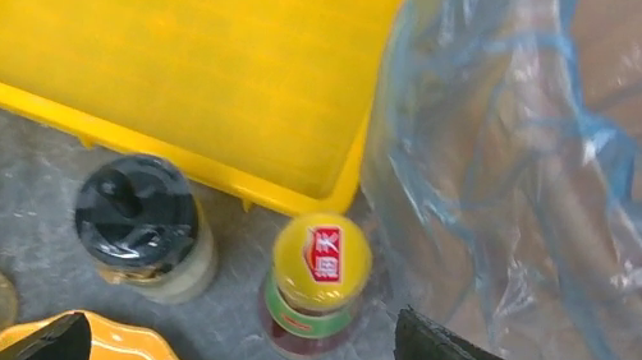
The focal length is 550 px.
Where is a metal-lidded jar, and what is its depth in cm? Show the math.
Position in the image: (141, 221)
Edge pixels: (94, 257), (199, 207)
Size in pixels = √((199 - 94)² + (257 - 207)²) = 116 px
Actual size ≈ 5.7 cm
Depth = focal length × actual size / size in pixels = 550 × 5.7 / 116 = 27.0 cm
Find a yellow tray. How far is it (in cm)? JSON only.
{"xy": [193, 58], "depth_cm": 41.6}
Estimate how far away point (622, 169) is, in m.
0.122
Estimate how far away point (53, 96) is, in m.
0.416
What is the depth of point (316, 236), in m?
0.184
